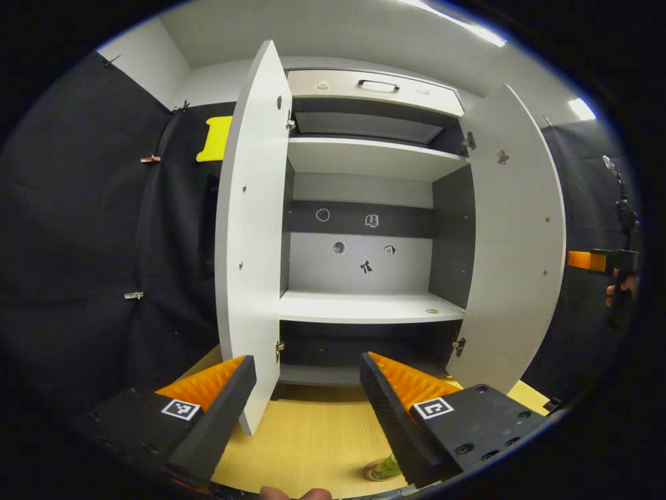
measured distance pixel (381, 176) to the grey back panel located at (361, 260)	33.9cm
more distant of pixel (493, 303) / pixel (381, 176)	pixel (381, 176)
camera-to-pixel (297, 119) distance	57.7cm
which nearer the grey back panel located at (361, 260) vs pixel (473, 233)	pixel (473, 233)
farther from camera (pixel (491, 192) vs pixel (193, 182))	pixel (193, 182)
range to pixel (335, 178)	72.6cm
